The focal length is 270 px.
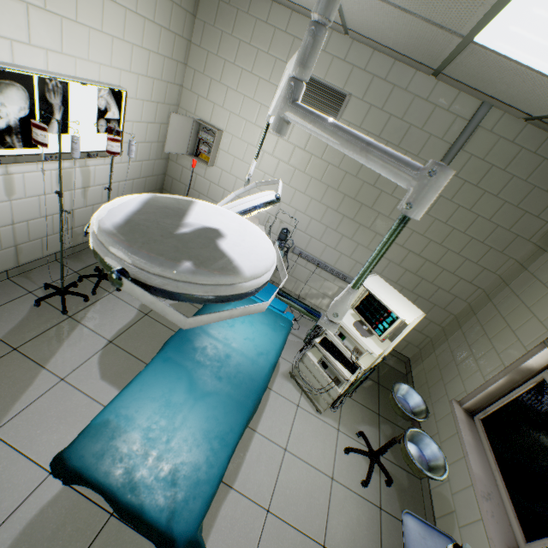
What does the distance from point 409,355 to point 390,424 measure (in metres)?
1.39

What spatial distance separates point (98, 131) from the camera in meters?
2.81

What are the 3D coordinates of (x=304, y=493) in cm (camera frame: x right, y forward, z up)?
(26, 236, -189)

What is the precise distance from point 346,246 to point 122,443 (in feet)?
11.1

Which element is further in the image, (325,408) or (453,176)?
(453,176)

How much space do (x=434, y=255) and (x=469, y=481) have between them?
2429mm

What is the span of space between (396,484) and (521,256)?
2.93m

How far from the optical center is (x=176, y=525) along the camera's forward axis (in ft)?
4.06

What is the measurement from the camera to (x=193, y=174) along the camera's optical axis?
4.21 meters

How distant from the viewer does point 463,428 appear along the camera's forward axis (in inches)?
106

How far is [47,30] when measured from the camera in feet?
6.93

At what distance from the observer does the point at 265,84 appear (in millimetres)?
3393

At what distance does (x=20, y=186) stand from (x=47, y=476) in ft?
7.88

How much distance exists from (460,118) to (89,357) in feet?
14.7

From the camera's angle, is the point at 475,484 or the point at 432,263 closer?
the point at 475,484

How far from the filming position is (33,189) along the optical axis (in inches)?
104

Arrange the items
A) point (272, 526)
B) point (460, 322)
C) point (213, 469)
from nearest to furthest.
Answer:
point (213, 469)
point (272, 526)
point (460, 322)

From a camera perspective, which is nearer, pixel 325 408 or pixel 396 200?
pixel 325 408

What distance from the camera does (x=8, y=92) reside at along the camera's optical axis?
201cm

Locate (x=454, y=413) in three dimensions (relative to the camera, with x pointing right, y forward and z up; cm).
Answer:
(186, 283, -144)

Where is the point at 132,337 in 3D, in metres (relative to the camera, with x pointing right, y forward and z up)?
(-1.48, 2.87, -0.67)

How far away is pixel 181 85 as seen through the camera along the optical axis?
3684 millimetres

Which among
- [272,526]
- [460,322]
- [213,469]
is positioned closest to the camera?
[213,469]
